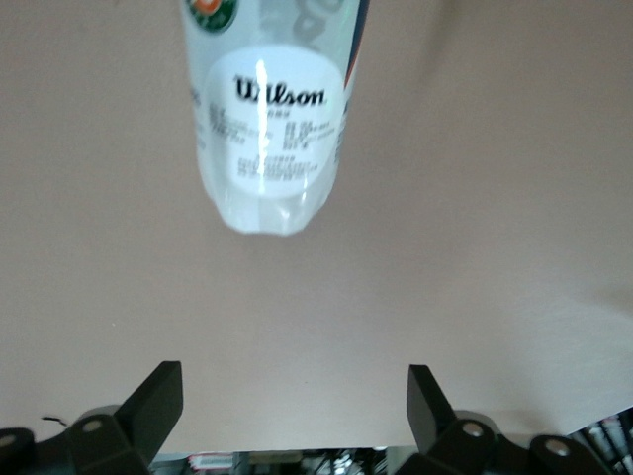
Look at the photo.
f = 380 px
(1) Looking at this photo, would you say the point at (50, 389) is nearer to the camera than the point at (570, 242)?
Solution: nope
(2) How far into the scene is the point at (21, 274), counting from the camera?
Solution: 33.0 centimeters
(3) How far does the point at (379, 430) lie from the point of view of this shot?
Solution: 73.7 centimeters
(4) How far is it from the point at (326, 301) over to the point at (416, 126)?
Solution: 20.4 centimeters
